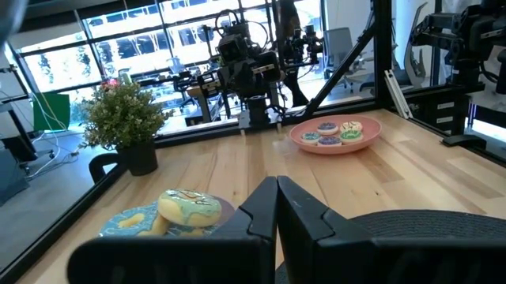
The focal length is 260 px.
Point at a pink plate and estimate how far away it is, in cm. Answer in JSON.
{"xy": [340, 118], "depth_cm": 65.7}
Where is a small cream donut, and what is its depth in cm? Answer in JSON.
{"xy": [310, 137], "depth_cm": 58.1}
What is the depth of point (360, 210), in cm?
35.9
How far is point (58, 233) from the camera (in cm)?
42.9
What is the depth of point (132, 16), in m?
3.589
